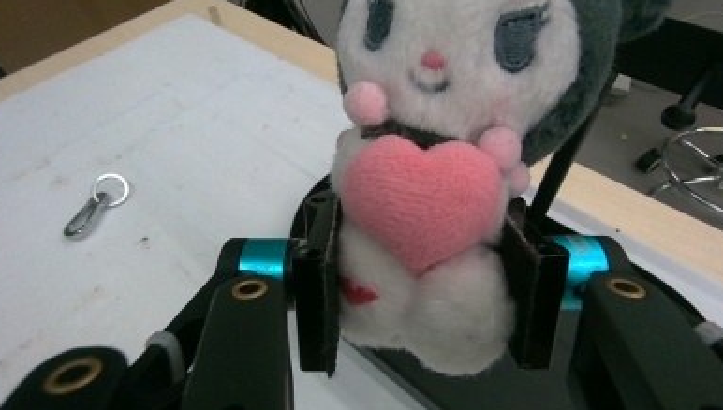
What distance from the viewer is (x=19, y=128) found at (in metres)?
0.44

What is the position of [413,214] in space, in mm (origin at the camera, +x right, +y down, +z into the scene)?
(10, 2, 79)

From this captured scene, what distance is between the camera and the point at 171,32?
0.54 meters

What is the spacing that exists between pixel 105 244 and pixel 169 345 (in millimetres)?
324

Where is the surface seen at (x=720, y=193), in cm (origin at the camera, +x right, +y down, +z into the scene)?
(93.4, -2.9, 103.5)

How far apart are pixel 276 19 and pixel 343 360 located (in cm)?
134.4

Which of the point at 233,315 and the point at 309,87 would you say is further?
the point at 309,87

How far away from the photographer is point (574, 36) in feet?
0.25

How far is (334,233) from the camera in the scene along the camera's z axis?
0.284 ft

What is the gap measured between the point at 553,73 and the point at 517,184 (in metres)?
0.02

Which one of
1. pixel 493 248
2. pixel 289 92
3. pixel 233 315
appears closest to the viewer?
pixel 233 315

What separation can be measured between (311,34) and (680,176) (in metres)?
1.22

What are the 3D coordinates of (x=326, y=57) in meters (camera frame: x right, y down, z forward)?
(-0.043, -0.187, 0.515)

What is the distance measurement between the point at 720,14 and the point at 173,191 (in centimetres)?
224.8

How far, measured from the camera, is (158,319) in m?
0.29

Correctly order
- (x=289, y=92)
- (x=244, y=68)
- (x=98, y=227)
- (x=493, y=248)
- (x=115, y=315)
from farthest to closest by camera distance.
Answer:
(x=244, y=68) > (x=289, y=92) > (x=98, y=227) > (x=115, y=315) > (x=493, y=248)

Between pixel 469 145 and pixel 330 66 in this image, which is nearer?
pixel 469 145

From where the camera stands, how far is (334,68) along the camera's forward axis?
0.50 m

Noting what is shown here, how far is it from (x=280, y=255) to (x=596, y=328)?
0.06m

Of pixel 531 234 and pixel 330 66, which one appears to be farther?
pixel 330 66

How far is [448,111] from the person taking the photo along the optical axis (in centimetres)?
8.4

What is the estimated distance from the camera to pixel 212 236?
13.16 inches

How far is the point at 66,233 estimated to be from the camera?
34.2cm
